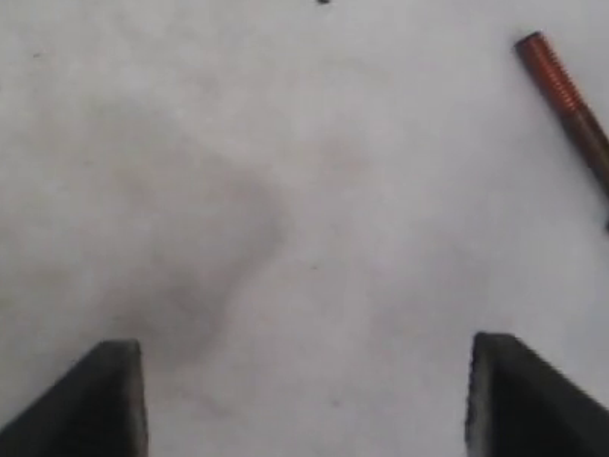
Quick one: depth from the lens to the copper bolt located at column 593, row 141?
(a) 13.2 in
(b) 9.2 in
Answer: b
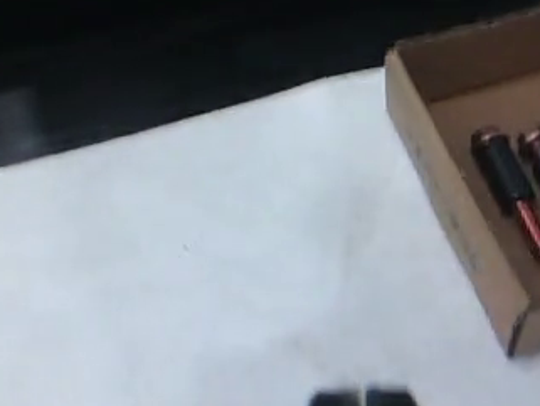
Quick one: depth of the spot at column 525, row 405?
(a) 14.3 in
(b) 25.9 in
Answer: a
